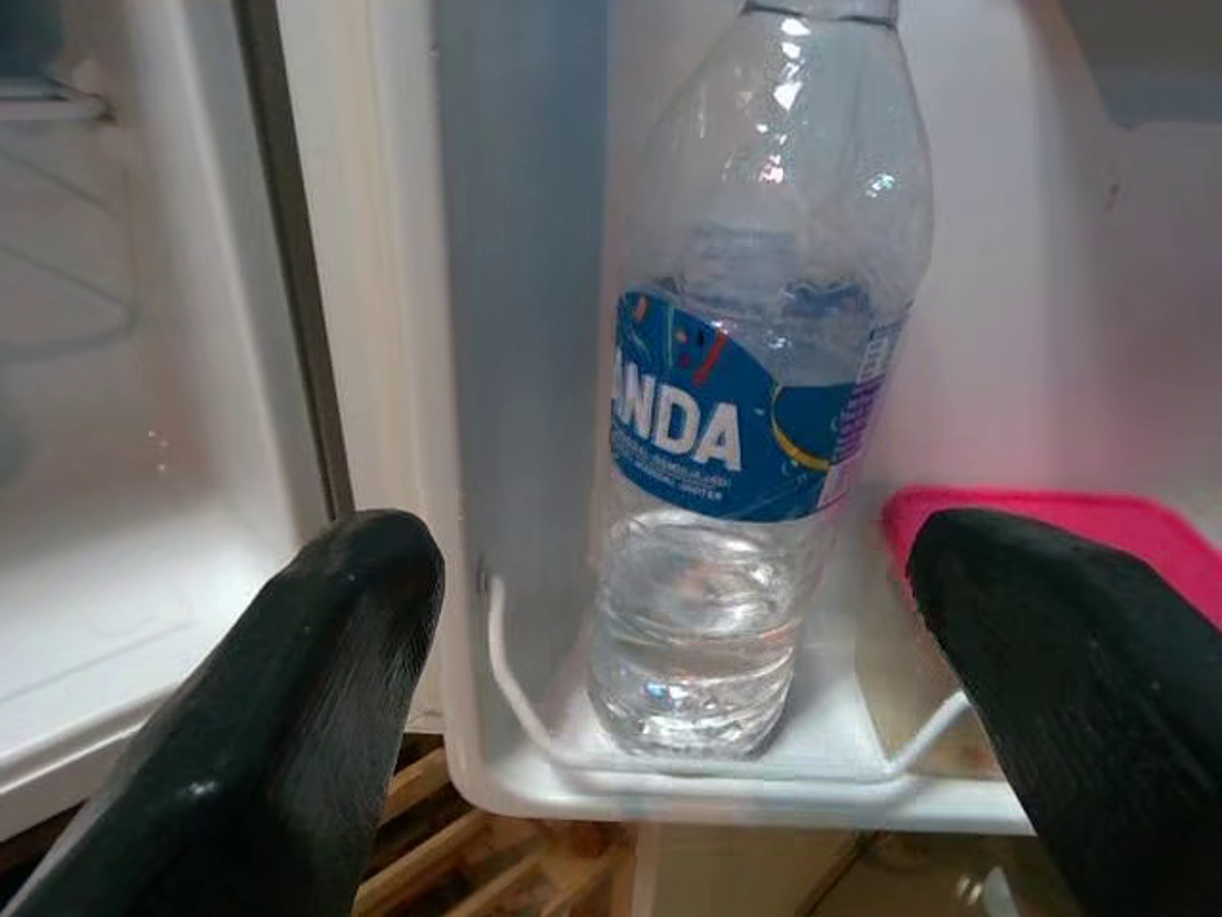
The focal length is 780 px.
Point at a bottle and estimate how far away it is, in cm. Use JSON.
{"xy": [783, 218], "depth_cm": 14.0}
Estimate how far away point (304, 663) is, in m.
0.063
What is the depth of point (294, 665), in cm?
6.3
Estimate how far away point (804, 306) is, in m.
0.145
